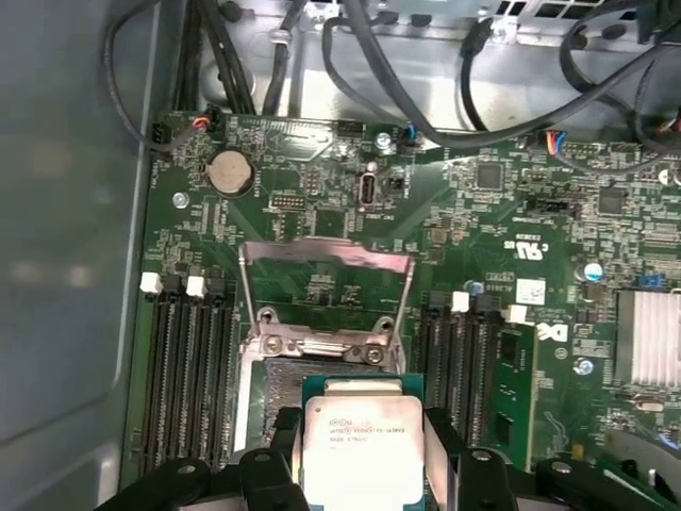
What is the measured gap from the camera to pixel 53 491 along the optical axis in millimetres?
155

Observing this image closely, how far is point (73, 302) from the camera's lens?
15.7cm

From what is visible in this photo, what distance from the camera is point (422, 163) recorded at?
0.660 ft

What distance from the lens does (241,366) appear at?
0.195 m

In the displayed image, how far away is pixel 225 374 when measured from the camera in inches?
7.70

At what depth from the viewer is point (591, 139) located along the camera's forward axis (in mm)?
201

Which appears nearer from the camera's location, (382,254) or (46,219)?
(46,219)

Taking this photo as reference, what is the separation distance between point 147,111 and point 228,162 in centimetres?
4.6

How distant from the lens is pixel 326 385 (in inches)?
6.12

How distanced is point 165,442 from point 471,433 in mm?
142

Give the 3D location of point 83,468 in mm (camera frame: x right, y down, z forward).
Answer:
(-105, 86, 172)

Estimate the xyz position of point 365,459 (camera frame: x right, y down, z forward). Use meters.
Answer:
(0.010, 0.071, 0.151)

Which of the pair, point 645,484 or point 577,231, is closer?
point 645,484

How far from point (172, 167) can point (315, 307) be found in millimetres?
96

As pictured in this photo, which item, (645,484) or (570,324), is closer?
(645,484)

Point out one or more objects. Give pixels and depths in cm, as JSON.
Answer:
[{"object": "thin metal cpu cover", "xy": [325, 251], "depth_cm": 19.8}]

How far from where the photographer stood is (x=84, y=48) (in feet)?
0.493

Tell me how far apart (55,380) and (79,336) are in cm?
1.8
